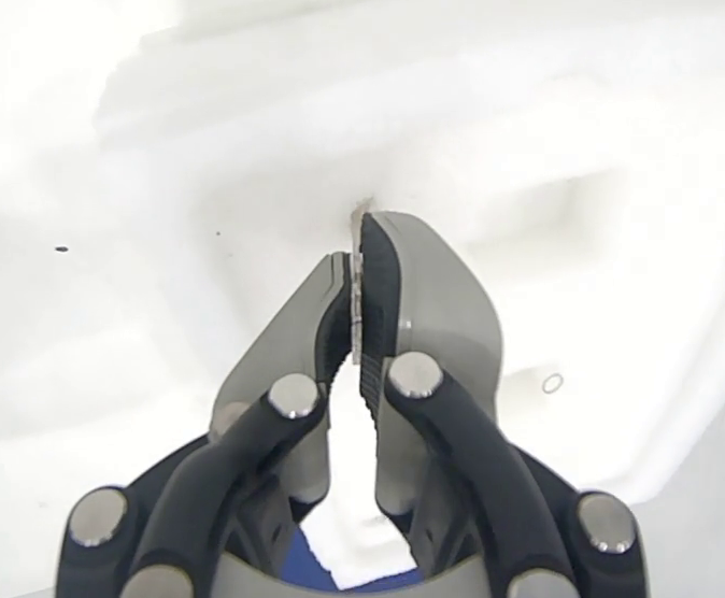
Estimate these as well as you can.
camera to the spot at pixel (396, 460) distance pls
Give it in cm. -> The depth is 9.1 cm.
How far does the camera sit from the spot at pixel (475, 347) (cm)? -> The depth is 9.8 cm.
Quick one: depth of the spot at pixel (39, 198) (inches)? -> 6.6 in or so.
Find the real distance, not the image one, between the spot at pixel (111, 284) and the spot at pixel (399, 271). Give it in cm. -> About 13.7 cm.
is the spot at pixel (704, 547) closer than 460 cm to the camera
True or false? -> True
